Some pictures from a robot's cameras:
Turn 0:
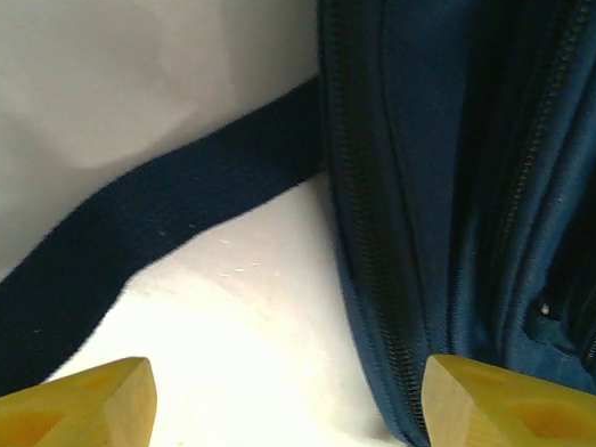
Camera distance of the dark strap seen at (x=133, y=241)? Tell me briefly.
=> Roughly 10.9 centimeters from the viewpoint.
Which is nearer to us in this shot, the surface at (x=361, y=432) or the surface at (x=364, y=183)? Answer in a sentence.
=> That would be the surface at (x=364, y=183).
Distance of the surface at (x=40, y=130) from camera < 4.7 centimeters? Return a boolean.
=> False
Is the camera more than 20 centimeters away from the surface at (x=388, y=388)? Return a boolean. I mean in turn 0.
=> False
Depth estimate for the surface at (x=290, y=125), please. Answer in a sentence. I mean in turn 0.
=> I'd estimate 11.5 centimeters.
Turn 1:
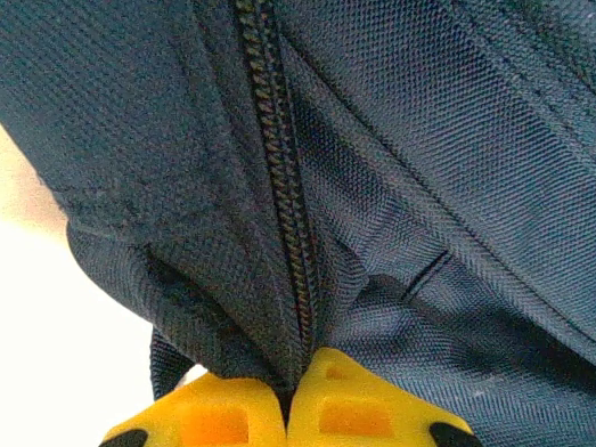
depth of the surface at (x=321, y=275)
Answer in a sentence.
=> It's about 8.8 centimeters away.
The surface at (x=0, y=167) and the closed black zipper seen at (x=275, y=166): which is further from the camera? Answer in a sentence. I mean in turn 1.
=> The more distant is the surface at (x=0, y=167).
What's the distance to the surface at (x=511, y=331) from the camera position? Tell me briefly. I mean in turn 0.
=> 13.1 centimeters or so.
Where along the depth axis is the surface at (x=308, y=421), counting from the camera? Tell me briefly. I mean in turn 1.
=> Close to 6.6 centimeters.
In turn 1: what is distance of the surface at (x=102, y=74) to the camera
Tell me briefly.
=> About 6.1 centimeters from the camera.
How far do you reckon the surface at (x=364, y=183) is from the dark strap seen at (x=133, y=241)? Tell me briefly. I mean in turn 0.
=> Roughly 5.8 centimeters in a straight line.
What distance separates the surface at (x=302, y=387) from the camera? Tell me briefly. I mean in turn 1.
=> 7.6 centimeters from the camera.
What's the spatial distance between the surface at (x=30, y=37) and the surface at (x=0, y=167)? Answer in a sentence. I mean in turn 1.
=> I get 5.0 centimeters.
